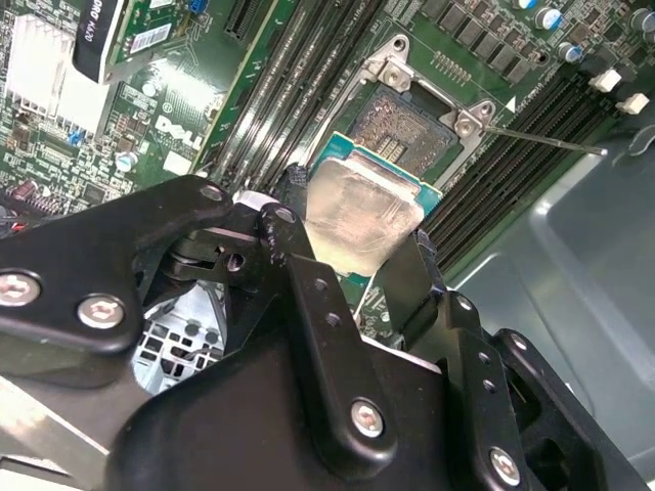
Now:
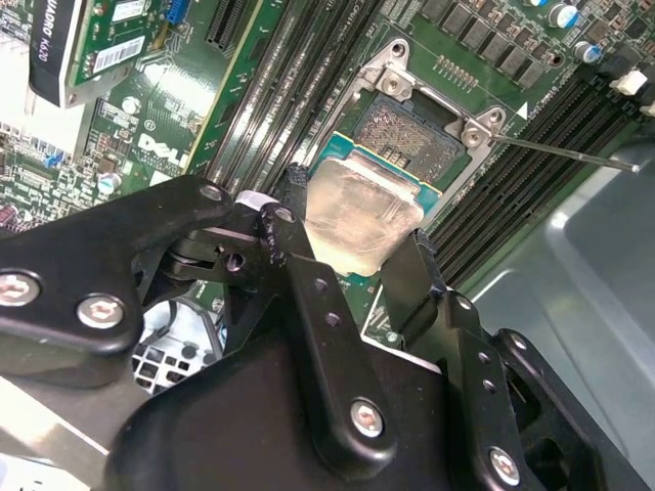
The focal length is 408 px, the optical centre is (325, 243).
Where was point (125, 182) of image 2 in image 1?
[141, 161]
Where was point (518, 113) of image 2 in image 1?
[507, 106]
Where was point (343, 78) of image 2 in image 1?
[348, 69]
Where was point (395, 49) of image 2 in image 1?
[396, 44]
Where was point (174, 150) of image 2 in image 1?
[189, 132]
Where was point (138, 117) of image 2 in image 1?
[157, 99]
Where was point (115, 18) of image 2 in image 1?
[151, 6]
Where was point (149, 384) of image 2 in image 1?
[155, 357]
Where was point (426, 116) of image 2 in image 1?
[423, 106]
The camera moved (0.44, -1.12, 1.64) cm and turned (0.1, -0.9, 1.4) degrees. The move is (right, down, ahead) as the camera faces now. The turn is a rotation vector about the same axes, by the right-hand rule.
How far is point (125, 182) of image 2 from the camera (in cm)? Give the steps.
In image 1: (141, 161)
Lens distortion: small
Without the rotation = (141, 161) rotated by (-0.1, 0.9, -1.4) degrees = (147, 167)
Disparity in x = 147 - 125 = 22 px
Pixels from centre = 147 - 325 = -178 px
Depth = (focal length · move right - pixels from centre · move ahead) / disparity = (408 · 0.44 - (-178) · 1.64) / 22 = (179.52 - (-291.92)) / 22 = 471.44 / 22 = 21.4 cm
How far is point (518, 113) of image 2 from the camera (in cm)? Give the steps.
In image 1: (507, 106)
Lens distortion: small
Without the rotation = (507, 106) rotated by (-0.1, 0.9, -1.4) degrees = (511, 101)
Disparity in y = 101 - 113 = -12 px
Pixels from centre = 101 - 243 = -142 px
Depth = (focal length · move down - pixels from centre · move ahead) / disparity = (408 · (-1.12) - (-142) · 1.64) / (-12) = (-456.96 - (-232.88)) / (-12) = -224.08 / (-12) = 18.7 cm
